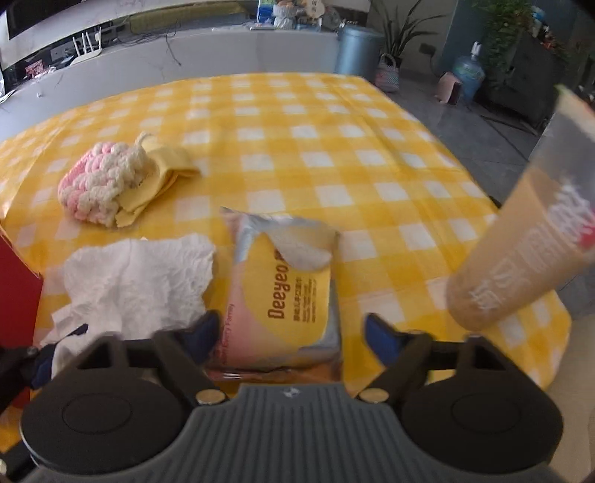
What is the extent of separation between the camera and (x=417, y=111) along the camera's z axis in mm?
1334

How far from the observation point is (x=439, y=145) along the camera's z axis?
1.046 ft

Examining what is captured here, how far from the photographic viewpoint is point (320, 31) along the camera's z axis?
119.5cm

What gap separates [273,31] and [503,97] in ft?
6.706

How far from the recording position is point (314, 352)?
0.401 ft

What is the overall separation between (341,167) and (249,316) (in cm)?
18.9

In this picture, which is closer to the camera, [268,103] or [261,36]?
[268,103]

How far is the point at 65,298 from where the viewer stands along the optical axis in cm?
15.0

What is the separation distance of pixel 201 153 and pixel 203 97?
0.140m

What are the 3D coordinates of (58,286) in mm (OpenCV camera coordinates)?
(-177, 28, 154)

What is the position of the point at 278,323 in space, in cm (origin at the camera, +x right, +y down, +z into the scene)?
(-0.7, 3.3, 12.4)

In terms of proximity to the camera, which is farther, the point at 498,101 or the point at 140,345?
the point at 498,101

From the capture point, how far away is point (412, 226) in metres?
0.223

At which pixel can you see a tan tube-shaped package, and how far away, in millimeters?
[532, 253], 107 millimeters

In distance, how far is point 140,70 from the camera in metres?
1.054

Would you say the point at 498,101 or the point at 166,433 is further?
the point at 498,101

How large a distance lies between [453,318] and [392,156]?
18.6 cm

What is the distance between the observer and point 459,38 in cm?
142.6
